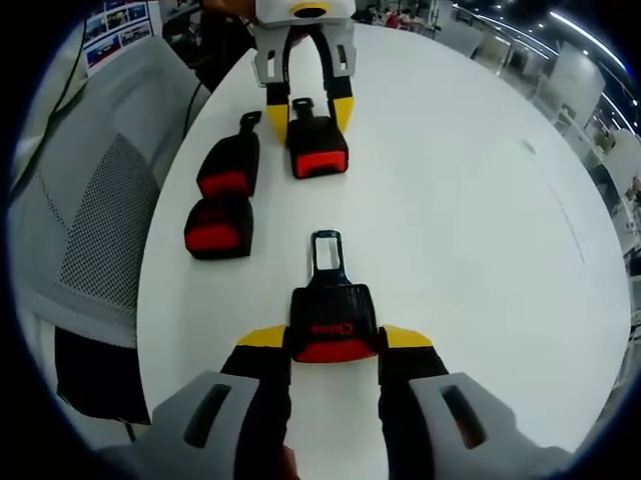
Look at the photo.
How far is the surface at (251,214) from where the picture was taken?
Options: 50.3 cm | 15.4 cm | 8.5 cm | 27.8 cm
15.4 cm

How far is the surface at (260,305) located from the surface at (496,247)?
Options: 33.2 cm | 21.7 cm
21.7 cm

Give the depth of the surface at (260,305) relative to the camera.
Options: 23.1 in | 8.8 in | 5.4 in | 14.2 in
5.4 in

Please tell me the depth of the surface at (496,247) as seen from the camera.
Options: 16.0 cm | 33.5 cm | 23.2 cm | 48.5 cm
16.0 cm

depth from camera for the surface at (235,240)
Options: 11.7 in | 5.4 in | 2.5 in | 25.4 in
5.4 in

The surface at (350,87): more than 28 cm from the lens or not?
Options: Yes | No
No

